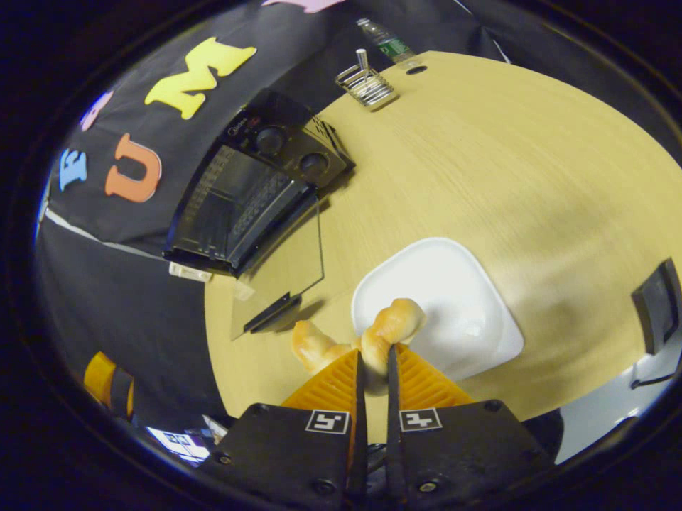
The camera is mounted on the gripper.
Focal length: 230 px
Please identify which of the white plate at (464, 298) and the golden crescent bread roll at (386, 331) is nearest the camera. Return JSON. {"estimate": "golden crescent bread roll"}
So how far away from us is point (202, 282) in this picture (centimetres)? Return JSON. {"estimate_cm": 82.2}
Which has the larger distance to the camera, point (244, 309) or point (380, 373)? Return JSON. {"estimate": "point (244, 309)"}
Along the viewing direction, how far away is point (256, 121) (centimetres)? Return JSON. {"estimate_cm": 20.6}
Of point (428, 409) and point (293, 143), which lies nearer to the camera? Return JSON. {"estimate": "point (428, 409)"}
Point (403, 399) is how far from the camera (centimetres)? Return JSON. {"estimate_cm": 7.8}
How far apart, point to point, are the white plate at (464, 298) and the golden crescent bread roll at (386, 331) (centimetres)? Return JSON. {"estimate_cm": 9.0}
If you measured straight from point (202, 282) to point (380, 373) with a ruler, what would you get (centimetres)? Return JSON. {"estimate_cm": 93.5}
